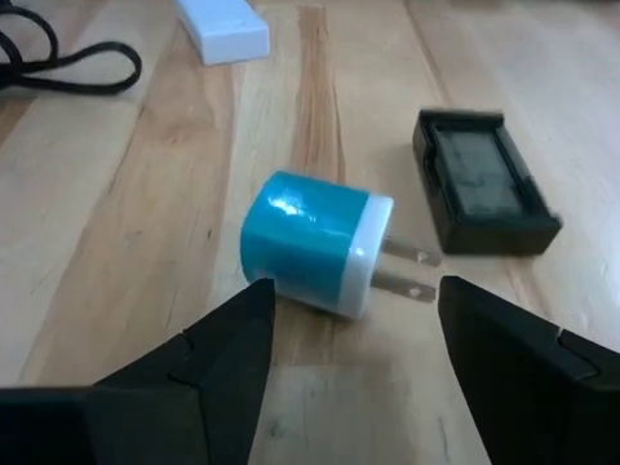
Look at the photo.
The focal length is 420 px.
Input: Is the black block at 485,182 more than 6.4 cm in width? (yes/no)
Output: no
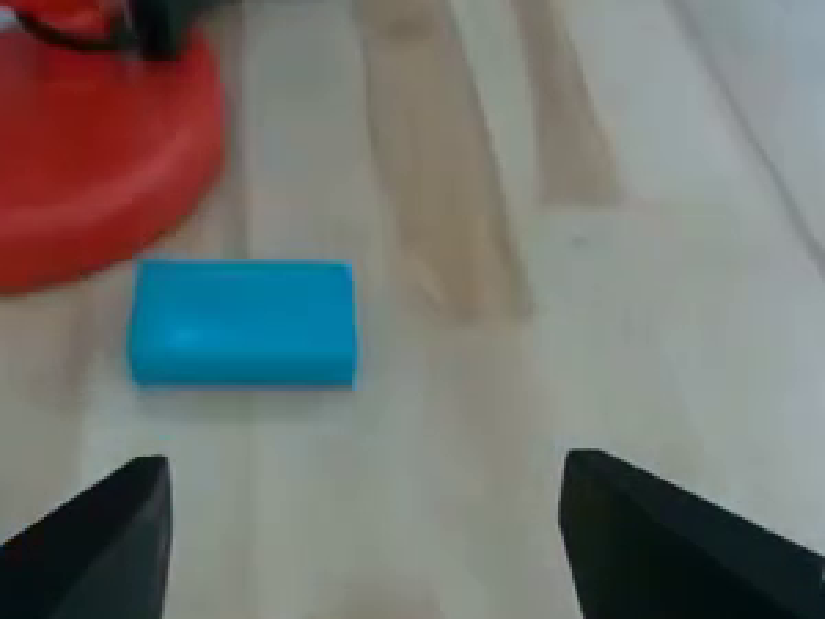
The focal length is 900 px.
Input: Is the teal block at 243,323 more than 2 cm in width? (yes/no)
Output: yes
